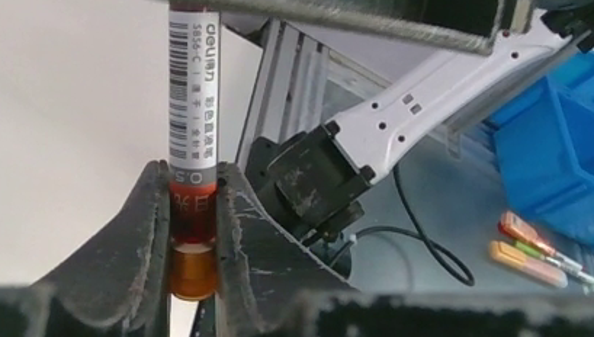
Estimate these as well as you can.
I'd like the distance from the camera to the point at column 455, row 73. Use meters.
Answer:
0.525 meters.
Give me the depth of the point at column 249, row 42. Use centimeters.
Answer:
78.9 centimeters.
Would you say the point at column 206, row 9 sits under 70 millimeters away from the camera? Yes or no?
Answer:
No.
